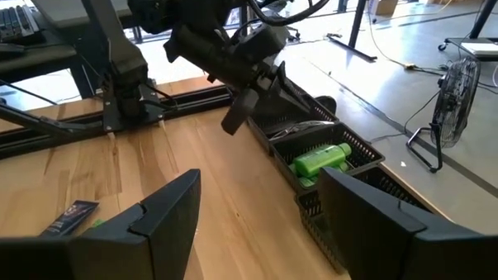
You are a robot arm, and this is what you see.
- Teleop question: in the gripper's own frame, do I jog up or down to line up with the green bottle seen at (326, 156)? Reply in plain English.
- In the gripper frame, pointing straight at the green bottle seen at (326, 156) requires the gripper to move down.
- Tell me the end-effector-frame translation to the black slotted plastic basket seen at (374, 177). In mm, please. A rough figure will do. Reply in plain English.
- The end effector reaches the black slotted plastic basket seen at (374, 177) with its fingertips after moving 198 mm to the right, 157 mm down and 267 mm forward.
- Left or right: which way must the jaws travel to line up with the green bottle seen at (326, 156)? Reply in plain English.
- To line up with the green bottle seen at (326, 156), the gripper must shift right.
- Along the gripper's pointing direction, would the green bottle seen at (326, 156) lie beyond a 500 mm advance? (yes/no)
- no
